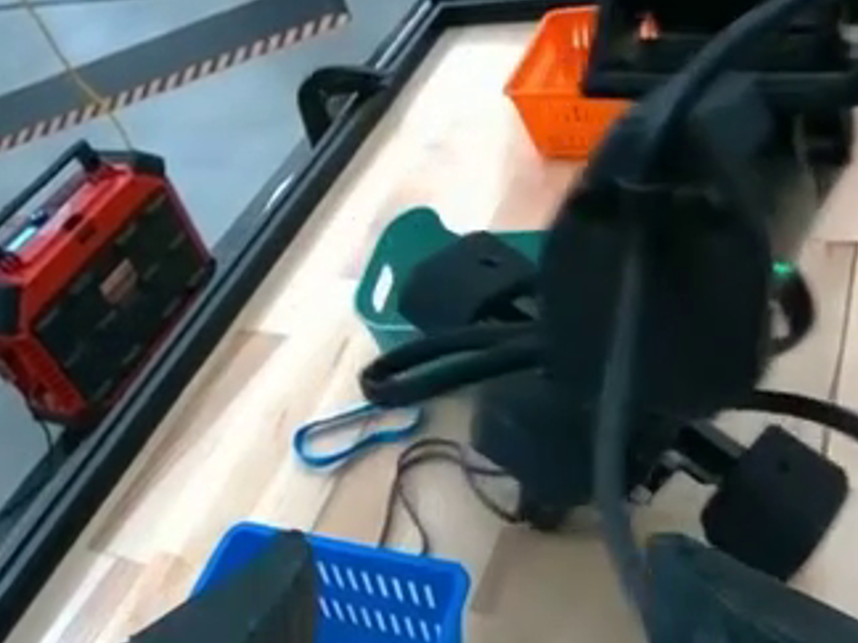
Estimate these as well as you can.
nearest to the jaws — the blue basket @ [393, 594] or the teal basket @ [411, 226]? Answer: the blue basket
